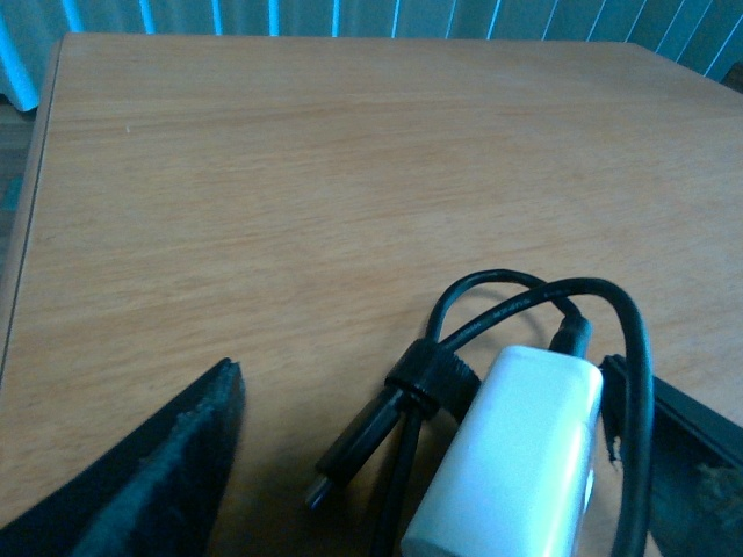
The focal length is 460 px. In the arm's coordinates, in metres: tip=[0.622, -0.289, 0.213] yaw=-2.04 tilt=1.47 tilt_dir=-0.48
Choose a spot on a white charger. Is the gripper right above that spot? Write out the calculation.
White charger: at (511, 465)
Where the gripper would land: (410, 398)
Gap right in the picture ~ 0.015 m
Gap up in the picture ~ -0.024 m
Picture right, in the arm's axes = (cos(yaw), sin(yaw)) = (cos(-2.04), sin(-2.04)) = (-0.452, -0.892)
Picture up, in the arm's axes = (-sin(yaw), cos(yaw)) = (0.892, -0.452)
Move = gap right * picture right + gap up * picture up = 0.015 * (-0.452, -0.892) + (-0.024) * (0.892, -0.452) = (-0.028, -0.003) m
Goal = tip + move = (0.622, -0.289) + (-0.028, -0.003) = (0.594, -0.292) m
Length of the move = sqrt((-0.028)**2 + (-0.003)**2) = 0.028 m
Lined up (within 0.02 m)? 0.028 >= 0.02, so no
